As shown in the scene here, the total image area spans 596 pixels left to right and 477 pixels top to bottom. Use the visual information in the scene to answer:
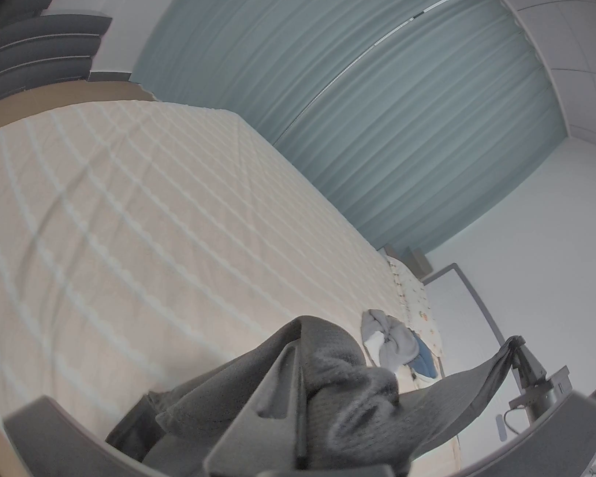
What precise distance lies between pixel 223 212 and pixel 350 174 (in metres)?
1.188

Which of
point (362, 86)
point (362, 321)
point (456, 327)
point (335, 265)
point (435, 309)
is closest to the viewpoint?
point (362, 321)

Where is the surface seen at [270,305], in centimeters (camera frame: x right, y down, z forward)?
(-5.9, 14.1, 38.7)

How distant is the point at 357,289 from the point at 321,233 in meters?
0.276

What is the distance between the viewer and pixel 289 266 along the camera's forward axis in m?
0.516

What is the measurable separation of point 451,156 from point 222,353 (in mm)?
1808

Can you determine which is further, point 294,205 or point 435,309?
point 435,309

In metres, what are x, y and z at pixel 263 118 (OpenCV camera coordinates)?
(-0.262, -0.886, 1.271)

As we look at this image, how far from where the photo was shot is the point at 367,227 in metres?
1.607

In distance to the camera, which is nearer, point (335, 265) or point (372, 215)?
point (335, 265)

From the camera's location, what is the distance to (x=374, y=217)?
1.553m

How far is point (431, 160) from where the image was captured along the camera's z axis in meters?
1.217

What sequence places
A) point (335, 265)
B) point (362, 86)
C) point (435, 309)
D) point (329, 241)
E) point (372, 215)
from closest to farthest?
1. point (335, 265)
2. point (329, 241)
3. point (362, 86)
4. point (435, 309)
5. point (372, 215)

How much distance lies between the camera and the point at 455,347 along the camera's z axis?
859mm

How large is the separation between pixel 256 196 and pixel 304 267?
0.919ft

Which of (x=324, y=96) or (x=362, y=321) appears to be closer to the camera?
(x=362, y=321)

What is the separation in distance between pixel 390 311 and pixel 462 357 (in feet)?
2.150

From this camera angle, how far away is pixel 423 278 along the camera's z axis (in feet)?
4.807

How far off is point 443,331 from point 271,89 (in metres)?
2.081

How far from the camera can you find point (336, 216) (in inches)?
44.99

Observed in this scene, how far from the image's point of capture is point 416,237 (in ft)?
5.240

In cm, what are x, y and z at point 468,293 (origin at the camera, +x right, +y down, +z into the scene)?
(122.6, 38.7, 103.3)

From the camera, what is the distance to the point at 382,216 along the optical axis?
5.038 feet
